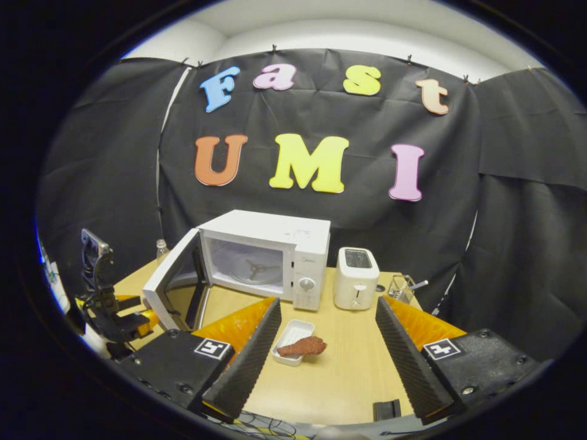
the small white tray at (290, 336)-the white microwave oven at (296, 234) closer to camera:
small white tray
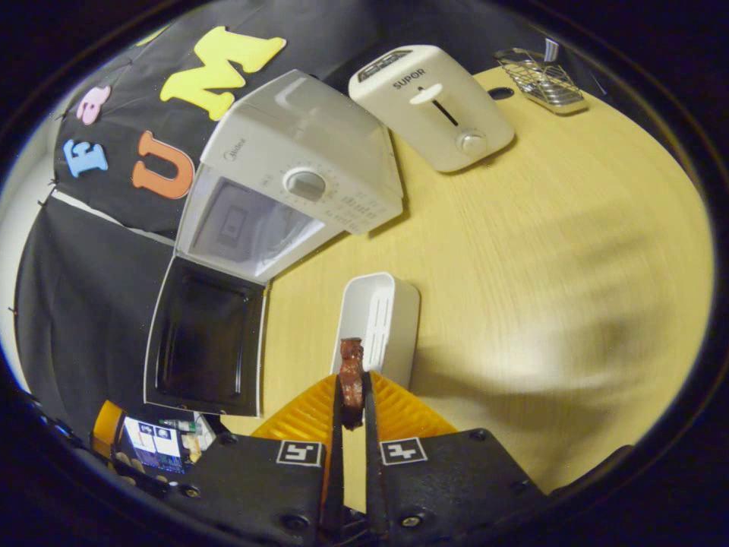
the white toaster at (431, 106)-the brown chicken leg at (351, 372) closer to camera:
brown chicken leg
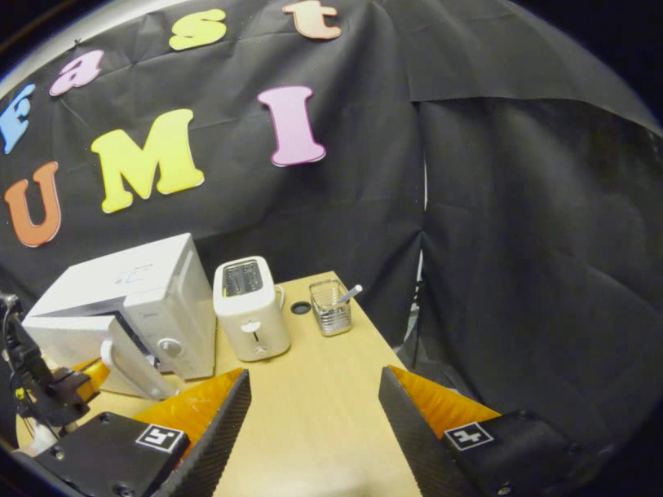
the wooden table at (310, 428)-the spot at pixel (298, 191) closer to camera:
wooden table at (310, 428)
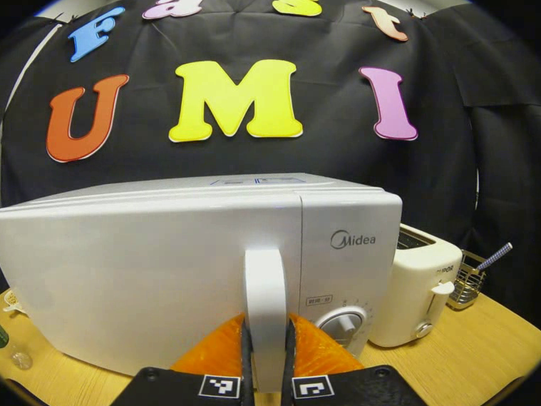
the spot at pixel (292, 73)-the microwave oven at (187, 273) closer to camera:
microwave oven at (187, 273)
